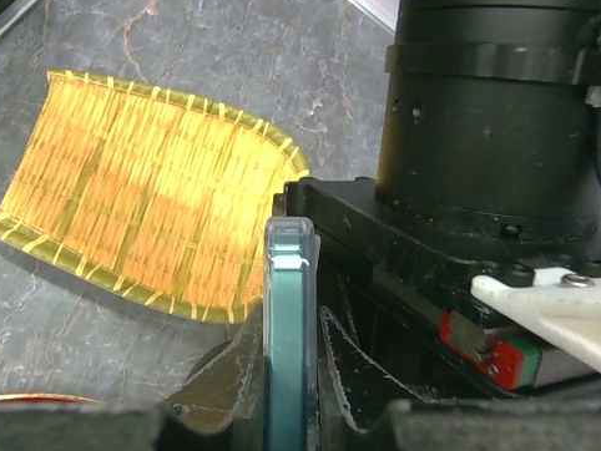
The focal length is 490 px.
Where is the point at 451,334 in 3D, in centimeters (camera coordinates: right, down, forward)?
(3.0, 2.1, 9.4)

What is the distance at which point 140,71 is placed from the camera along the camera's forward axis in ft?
1.339

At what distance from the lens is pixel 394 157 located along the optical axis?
0.122 m

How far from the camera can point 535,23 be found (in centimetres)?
9.6

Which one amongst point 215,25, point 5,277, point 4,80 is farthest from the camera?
point 215,25

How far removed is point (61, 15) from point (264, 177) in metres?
0.207

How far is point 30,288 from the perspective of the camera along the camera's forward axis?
33.6cm

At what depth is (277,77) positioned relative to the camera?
1.489 feet

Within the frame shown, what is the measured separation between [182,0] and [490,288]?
17.10 inches

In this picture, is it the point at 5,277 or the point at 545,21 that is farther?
the point at 5,277

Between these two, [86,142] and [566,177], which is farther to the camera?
[86,142]

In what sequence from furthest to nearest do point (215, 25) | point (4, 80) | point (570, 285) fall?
point (215, 25) → point (4, 80) → point (570, 285)

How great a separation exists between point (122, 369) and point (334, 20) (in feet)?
1.244

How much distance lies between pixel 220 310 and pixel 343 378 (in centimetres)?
26.3

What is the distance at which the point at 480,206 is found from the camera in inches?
4.21

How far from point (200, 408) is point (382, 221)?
60 millimetres

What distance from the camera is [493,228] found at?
0.106 m

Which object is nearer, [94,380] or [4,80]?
[94,380]

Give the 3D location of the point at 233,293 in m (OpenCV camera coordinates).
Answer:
(-0.050, 0.051, 0.363)

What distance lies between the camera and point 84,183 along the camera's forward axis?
349mm

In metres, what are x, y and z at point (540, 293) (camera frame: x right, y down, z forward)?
(0.039, 0.011, 0.079)

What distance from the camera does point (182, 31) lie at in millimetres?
432

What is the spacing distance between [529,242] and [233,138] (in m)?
0.318
